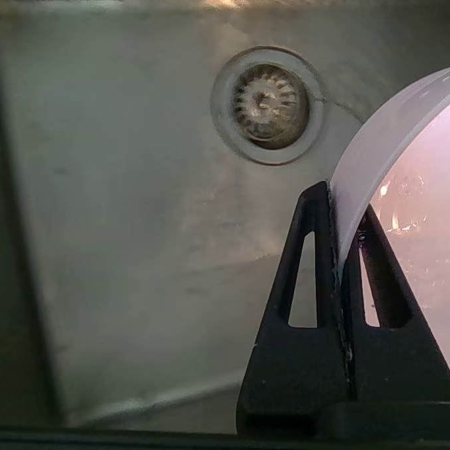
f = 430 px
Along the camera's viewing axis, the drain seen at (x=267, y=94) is 43.5cm out.
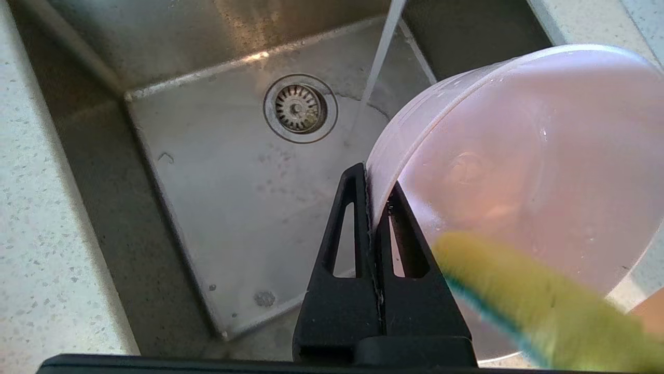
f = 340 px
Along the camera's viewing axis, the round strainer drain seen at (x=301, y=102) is 54.0cm out.
